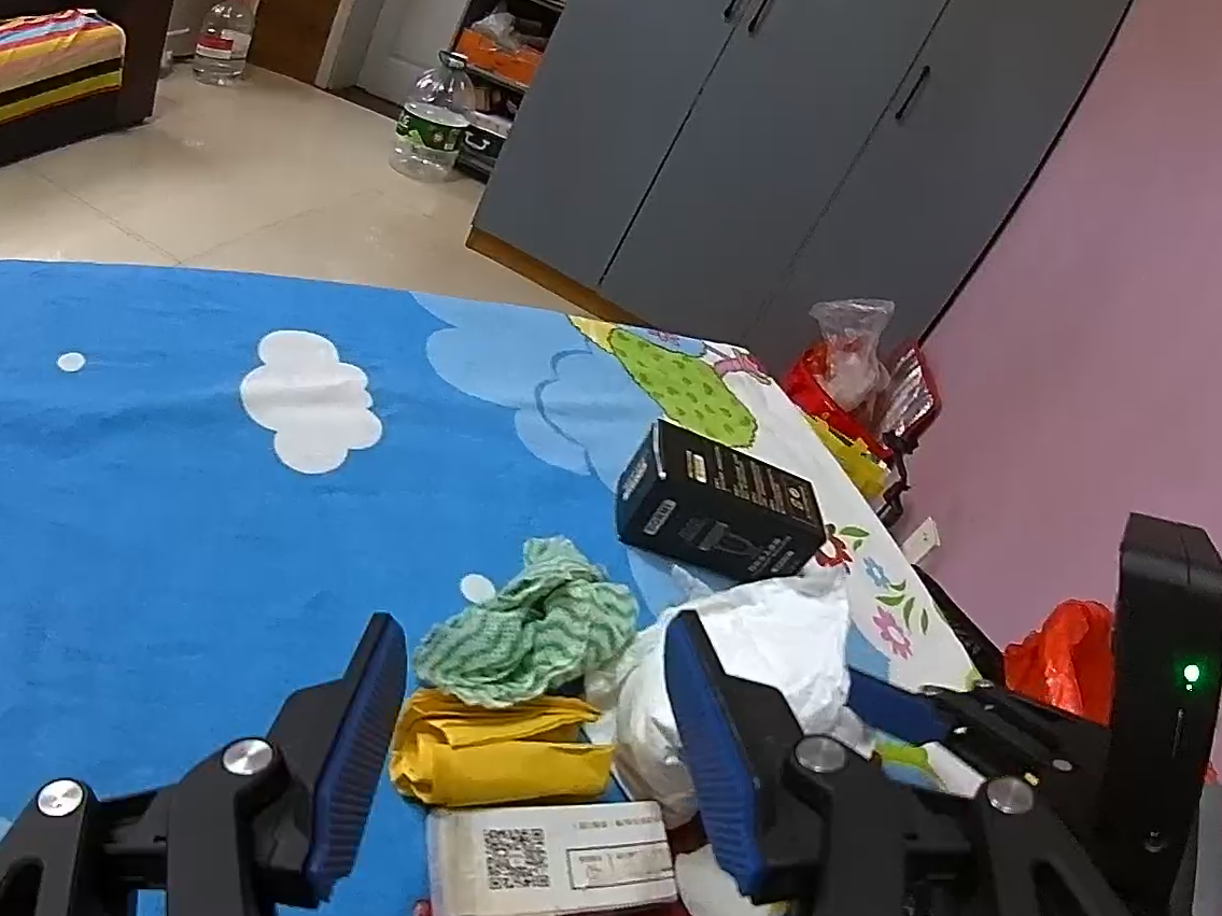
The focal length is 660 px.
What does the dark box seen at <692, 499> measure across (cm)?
About 5.2 cm
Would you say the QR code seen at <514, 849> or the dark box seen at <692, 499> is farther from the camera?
The dark box
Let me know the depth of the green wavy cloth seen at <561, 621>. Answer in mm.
About 188 mm
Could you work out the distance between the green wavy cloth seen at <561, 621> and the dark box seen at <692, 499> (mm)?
About 93 mm
